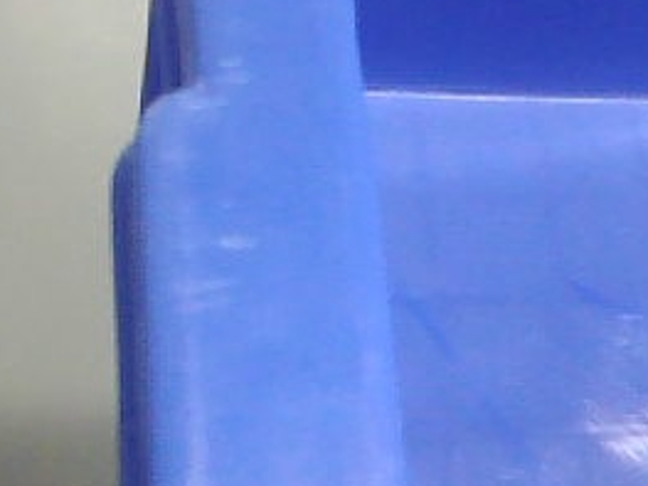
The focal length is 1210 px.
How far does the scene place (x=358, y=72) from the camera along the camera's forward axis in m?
0.10

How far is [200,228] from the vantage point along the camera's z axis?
0.289 ft

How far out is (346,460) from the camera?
0.08 m

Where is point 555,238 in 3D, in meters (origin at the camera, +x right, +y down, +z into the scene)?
(0.058, -0.001, 0.310)

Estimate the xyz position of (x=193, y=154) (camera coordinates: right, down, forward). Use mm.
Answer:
(-10, -7, 91)

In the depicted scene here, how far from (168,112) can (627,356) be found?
9.03 inches

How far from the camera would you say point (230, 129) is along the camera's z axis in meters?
0.09

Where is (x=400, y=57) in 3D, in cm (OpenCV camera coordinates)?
(1.9, -4.6, 30.6)

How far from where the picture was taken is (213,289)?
87 mm

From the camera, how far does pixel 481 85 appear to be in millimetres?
319

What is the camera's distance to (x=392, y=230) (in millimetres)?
308

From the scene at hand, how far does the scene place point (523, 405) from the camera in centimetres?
29.4

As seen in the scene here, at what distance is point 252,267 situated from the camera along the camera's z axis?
87 millimetres

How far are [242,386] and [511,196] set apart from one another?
9.34 inches

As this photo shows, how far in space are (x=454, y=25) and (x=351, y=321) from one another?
21.7 cm
